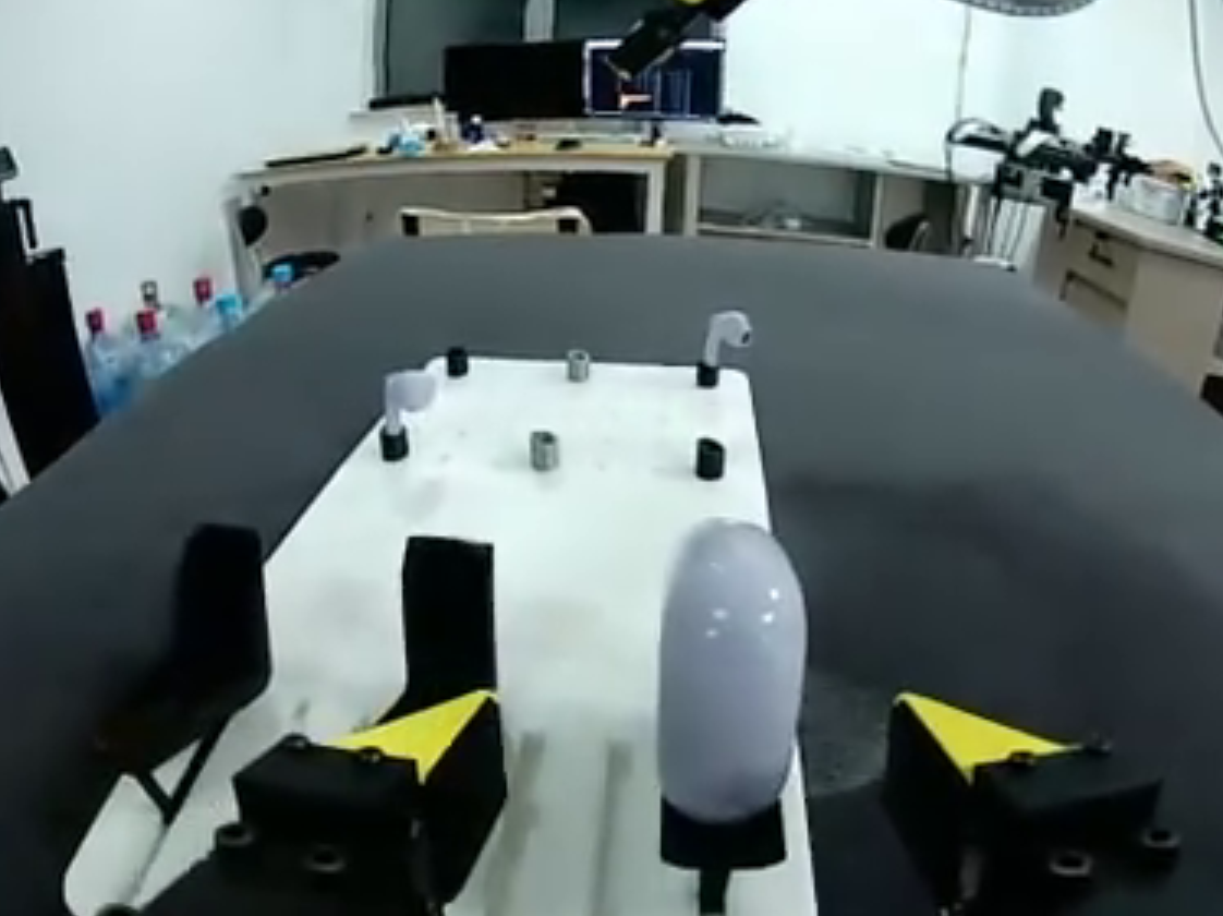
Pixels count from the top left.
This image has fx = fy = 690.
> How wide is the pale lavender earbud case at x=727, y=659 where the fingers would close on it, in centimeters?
It's about 2.2 cm across.
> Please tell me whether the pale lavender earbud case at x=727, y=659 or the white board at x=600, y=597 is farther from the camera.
Looks like the white board.
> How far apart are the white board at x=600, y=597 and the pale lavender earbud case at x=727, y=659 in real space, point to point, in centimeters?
9.6 cm
